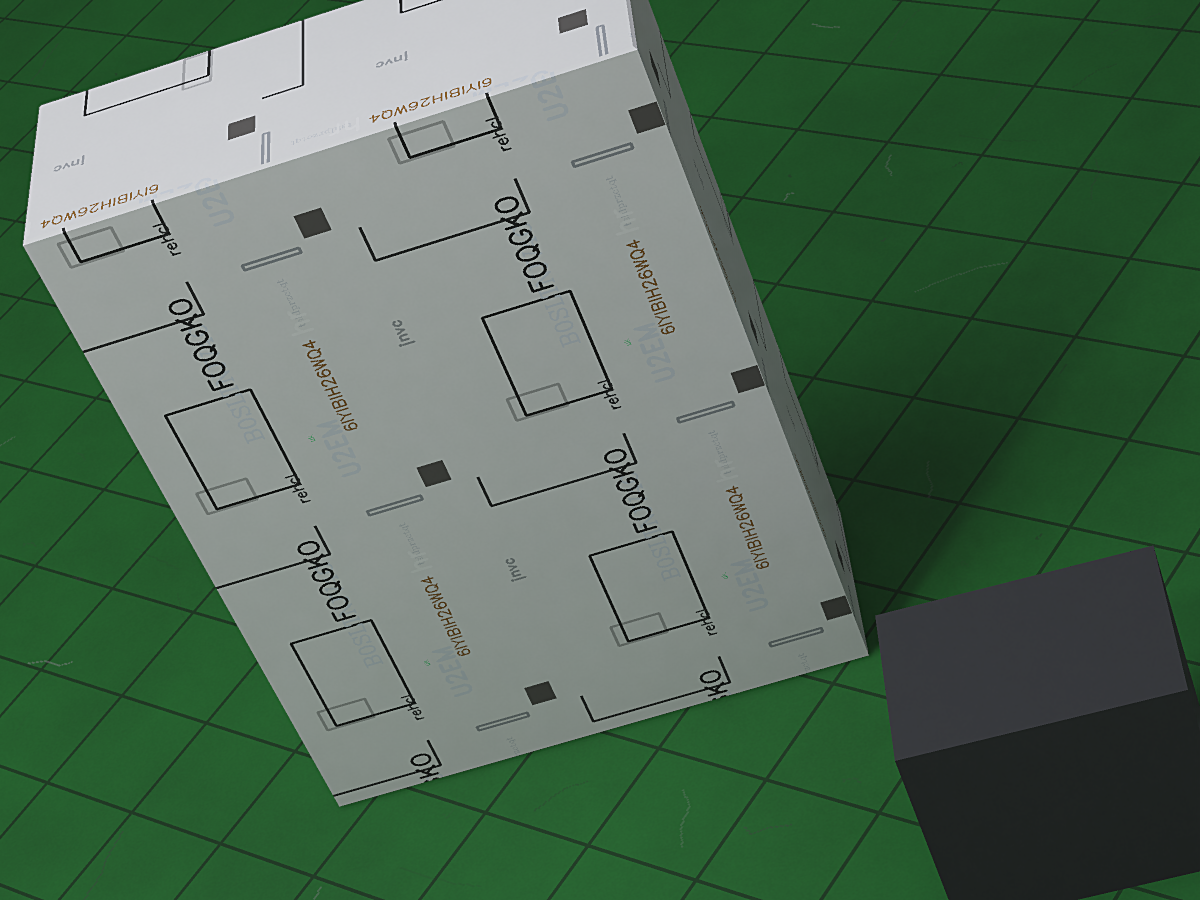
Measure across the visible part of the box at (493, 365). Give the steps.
Physical size ≈ 16.3 cm
Edges: (161, 489), (749, 270)
Size in the image = √((749 − 161)² + (489 − 270)²) = 627 px
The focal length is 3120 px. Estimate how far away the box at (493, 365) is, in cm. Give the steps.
Distance from the camera = focal length × physical size / size in the image = 3120 × 16.3 / 627 = 81.1 cm
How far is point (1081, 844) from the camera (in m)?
0.755
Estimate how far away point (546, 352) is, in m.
0.777
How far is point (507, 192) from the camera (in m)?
0.745
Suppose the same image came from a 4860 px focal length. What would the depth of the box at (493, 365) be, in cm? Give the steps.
Distance from the camera = focal length × physical size / size in the image = 4860 × 16.3 / 627 = 126.3 cm
